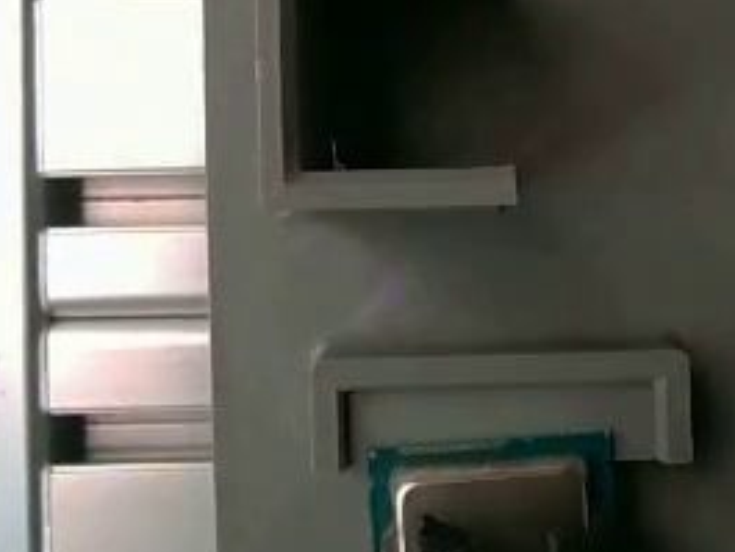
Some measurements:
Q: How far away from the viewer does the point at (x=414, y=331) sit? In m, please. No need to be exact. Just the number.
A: 0.18
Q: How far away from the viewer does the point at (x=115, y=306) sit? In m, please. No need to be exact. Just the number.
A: 0.19
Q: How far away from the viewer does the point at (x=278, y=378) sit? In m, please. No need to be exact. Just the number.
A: 0.18
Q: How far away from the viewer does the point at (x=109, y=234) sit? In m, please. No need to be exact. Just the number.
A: 0.19
